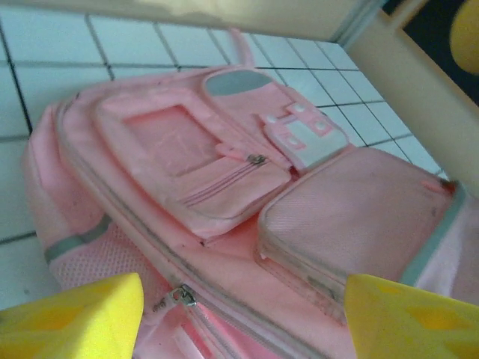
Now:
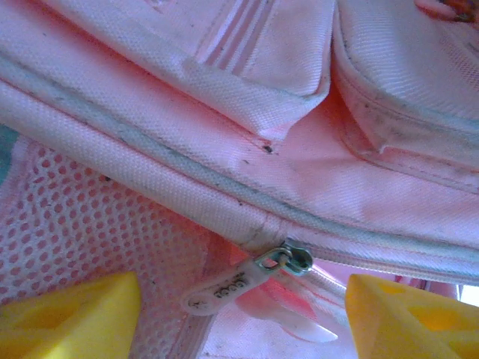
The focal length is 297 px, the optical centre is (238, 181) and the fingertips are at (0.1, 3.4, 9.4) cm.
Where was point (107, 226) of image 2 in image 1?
[125, 263]
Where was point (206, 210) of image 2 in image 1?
[154, 260]
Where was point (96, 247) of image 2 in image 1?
[118, 271]
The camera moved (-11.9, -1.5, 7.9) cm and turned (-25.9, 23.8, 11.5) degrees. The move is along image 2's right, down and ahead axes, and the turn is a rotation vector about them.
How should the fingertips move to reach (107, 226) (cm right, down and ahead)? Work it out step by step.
In image 1: (125, 263)
Lens distortion: small
Without the rotation = (125, 263) rotated by (25.9, -23.8, -11.5) degrees = (-34, 169)
Shift in x = -34 − 107 = -141 px
Pixels from centre = -34 − 238 = -272 px
Depth = (focal length × move right − pixels from centre × move ahead) / shift = (297 × (-11.9) − (-272) × 7.9) / (-141) = (-3534.3 − (-2148.8)) / (-141) = -1385.5 / (-141) = 9.8 cm
Right of the camera = (x − centre x) × depth / focal length = (107 − 238) × 9.8 / 297 = -4.3 cm
Down from the camera = (y − centre y) × depth / focal length = (226 − 181) × 9.8 / 297 = 1.5 cm
Offset = (right, down, depth) − fingertips = (-4.3, 1.5, 9.8) − (0.1, 3.4, 9.4) = (-4.4, -1.9, 0.4) cm
Between the fingers? maybe
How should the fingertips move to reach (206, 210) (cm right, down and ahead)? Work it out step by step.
In image 1: (154, 260)
Lens distortion: small
Without the rotation = (154, 260) rotated by (25.9, -23.8, -11.5) degrees = (6, 157)
Shift in x = 6 − 206 = -200 px
Pixels from centre = 6 − 238 = -232 px
Depth = (focal length × move right − pixels from centre × move ahead) / shift = (297 × (-11.9) − (-232) × 7.9) / (-200) = (-3534.3 − (-1832.8)) / (-200) = -1701.5 / (-200) = 8.5 cm
Right of the camera = (x − centre x) × depth / focal length = (206 − 238) × 8.5 / 297 = -0.9 cm
Down from the camera = (y − centre y) × depth / focal length = (210 − 181) × 8.5 / 297 = 0.8 cm
Offset = (right, down, depth) − fingertips = (-0.9, 0.8, 8.5) − (0.1, 3.4, 9.4) = (-1.0, -2.6, -0.9) cm
Between the fingers? no
